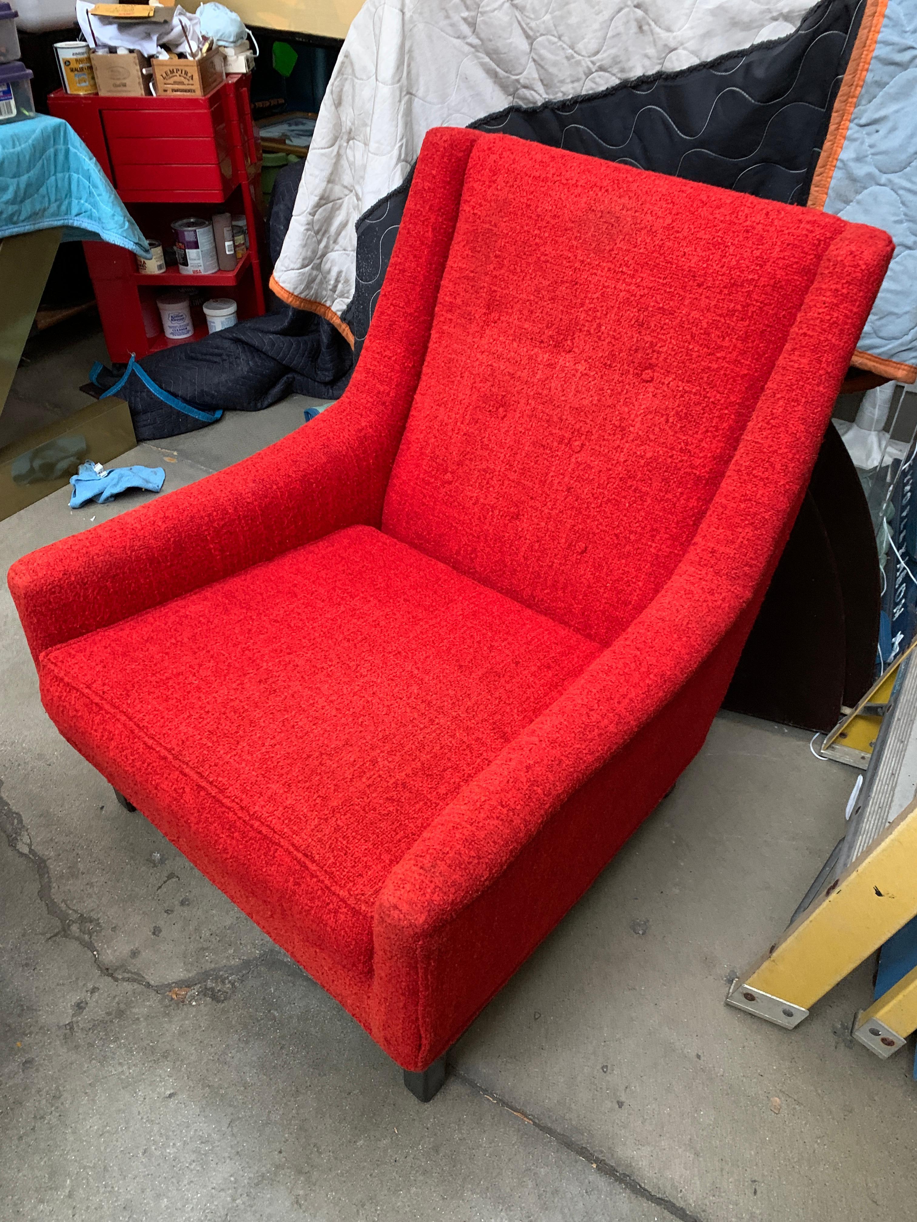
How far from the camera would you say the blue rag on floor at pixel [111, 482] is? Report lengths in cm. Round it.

Its depth is about 221 centimeters.

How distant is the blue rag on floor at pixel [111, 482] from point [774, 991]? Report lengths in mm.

Close to 1560 millimeters.

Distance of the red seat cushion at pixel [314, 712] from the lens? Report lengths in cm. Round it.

I'd say 125 centimeters.

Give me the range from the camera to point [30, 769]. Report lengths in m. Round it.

The camera is 1.63 meters from point [30, 769].

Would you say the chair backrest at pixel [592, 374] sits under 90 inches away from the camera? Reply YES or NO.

YES

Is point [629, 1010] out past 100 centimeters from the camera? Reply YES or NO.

YES

